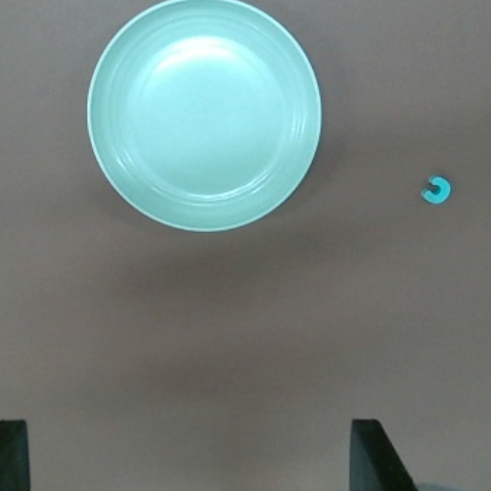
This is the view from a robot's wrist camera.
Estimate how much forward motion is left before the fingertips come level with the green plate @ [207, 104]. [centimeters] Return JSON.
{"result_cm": 34.2}

